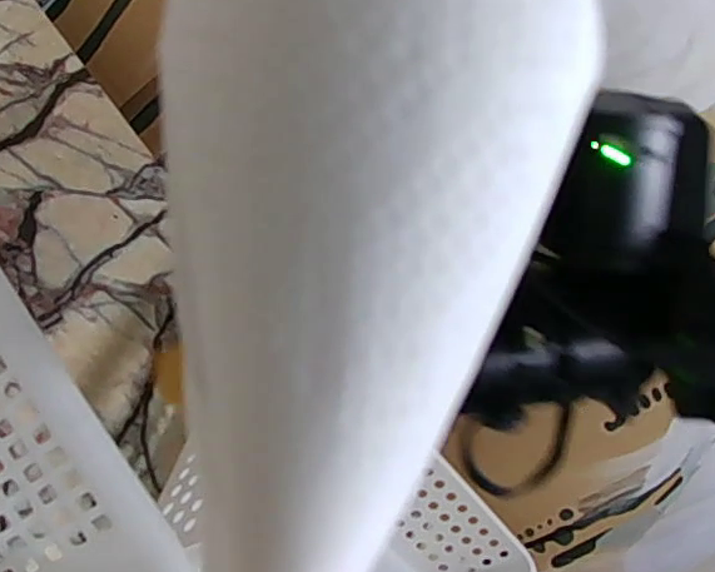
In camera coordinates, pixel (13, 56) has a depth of fifty-six centimetres.
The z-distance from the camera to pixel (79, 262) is fifty-one centimetres.
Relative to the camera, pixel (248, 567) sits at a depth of seven centimetres.
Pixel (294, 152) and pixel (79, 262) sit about forty-eight centimetres from each other.
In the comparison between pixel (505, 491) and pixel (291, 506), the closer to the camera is pixel (291, 506).
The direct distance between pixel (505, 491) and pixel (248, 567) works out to seventy-three centimetres.
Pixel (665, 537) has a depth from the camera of seventy-five centimetres.
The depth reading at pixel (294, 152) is six centimetres.
